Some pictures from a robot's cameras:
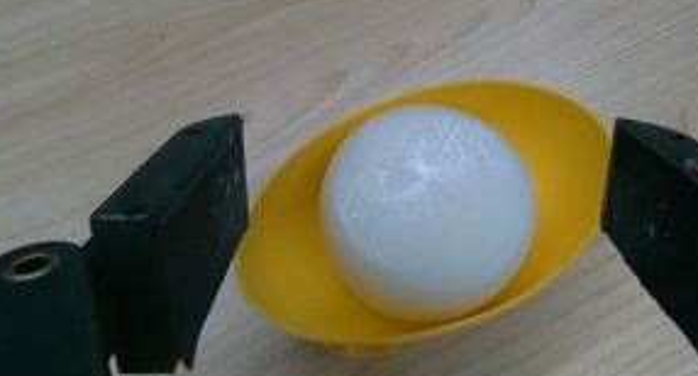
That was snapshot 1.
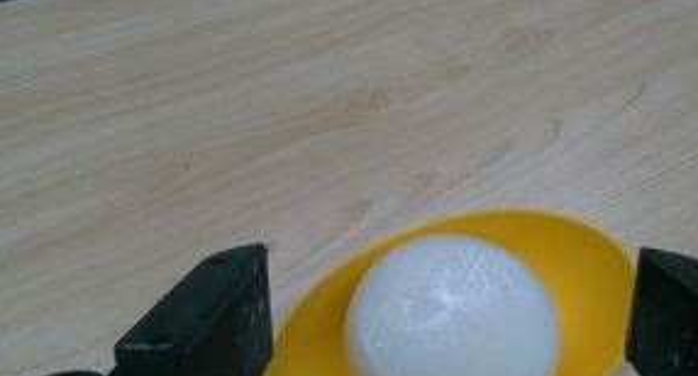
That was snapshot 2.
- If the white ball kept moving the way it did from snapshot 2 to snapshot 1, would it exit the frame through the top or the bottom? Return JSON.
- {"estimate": "the top"}
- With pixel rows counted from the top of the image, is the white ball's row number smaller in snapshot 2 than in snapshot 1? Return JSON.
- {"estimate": "no"}
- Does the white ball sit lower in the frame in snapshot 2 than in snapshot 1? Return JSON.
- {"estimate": "yes"}
